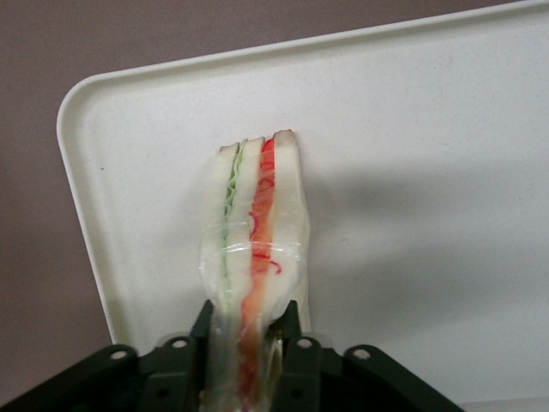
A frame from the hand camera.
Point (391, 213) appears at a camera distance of 8.2 inches.
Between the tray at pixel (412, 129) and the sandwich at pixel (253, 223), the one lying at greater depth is the tray.
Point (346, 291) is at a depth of 8.6 inches.
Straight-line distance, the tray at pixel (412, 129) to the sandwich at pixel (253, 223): 4.6 inches.
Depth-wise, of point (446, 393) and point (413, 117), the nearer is point (413, 117).
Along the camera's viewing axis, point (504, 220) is 8.1 inches out.
